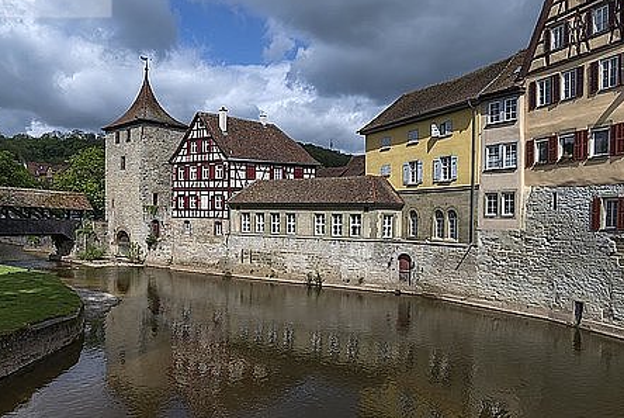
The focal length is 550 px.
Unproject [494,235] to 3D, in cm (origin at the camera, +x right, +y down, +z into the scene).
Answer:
(788, 115, 2386)

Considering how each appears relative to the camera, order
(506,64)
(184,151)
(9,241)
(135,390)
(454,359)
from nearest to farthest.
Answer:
1. (135,390)
2. (454,359)
3. (506,64)
4. (184,151)
5. (9,241)

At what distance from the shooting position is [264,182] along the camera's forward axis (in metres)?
35.6

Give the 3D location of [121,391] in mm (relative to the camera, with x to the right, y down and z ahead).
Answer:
(-4774, 4577, 14080)

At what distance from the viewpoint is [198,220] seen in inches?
1483

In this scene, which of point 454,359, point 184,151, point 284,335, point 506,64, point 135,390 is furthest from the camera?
point 184,151

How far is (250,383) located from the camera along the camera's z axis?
14751mm

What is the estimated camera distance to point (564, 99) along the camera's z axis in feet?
68.4

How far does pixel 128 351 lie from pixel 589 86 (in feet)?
60.0

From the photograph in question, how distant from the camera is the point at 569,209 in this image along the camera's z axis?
20524 millimetres

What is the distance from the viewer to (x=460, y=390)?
46.5ft

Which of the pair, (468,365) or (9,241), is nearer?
(468,365)

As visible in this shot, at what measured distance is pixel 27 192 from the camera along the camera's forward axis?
134ft

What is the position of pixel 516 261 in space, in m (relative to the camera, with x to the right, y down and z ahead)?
(8.40, 2.13, 22.64)

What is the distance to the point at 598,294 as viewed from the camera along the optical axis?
63.2 feet

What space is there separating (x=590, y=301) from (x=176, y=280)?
2274 centimetres

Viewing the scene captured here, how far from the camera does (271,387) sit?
47.4ft

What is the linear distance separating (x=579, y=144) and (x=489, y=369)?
30.7ft

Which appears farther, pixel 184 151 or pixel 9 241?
pixel 9 241

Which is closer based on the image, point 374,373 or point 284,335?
point 374,373

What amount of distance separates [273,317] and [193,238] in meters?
16.5

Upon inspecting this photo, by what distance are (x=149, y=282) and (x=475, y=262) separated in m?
18.8

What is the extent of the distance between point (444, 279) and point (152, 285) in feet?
53.7
